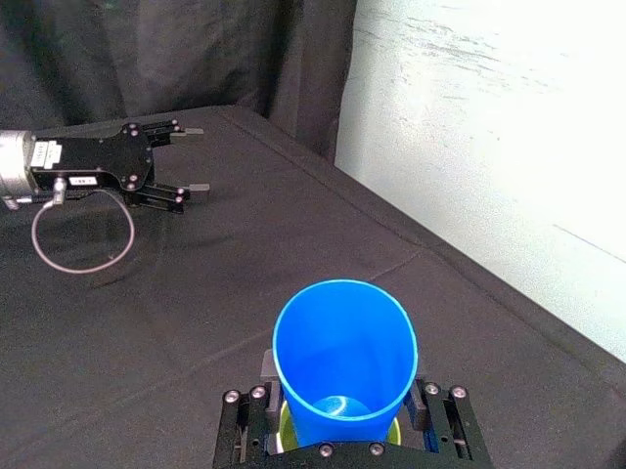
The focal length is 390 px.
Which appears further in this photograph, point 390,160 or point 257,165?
point 390,160

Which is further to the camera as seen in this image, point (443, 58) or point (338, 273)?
point (443, 58)

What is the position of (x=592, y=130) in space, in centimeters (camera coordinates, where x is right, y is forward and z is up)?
(39.2, 54.3, 15.7)

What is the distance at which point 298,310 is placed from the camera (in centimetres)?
17.5

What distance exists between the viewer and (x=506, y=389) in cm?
32.7

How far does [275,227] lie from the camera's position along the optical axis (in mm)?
492

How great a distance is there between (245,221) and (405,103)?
0.50 meters

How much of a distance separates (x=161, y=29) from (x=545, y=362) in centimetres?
77.9

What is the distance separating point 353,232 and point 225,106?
50.0 centimetres

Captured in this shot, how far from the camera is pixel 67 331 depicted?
1.133ft

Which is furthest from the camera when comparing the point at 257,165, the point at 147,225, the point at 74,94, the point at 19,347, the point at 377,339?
the point at 74,94

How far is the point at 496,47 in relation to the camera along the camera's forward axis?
624 millimetres

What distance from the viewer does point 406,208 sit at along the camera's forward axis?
90.7 cm

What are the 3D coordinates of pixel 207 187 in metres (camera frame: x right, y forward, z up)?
(-0.103, 0.363, 0.051)

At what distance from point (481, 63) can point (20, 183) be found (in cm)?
67.6

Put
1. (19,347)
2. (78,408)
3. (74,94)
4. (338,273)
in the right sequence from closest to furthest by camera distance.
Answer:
(78,408) → (19,347) → (338,273) → (74,94)

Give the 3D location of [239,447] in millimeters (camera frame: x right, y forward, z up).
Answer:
(-28, 139, -75)

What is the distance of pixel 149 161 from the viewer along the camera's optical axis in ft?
1.18

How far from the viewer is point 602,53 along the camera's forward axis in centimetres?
50.8

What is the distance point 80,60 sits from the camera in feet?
2.21

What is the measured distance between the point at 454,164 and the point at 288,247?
1.492 ft

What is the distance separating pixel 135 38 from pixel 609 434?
33.69 inches
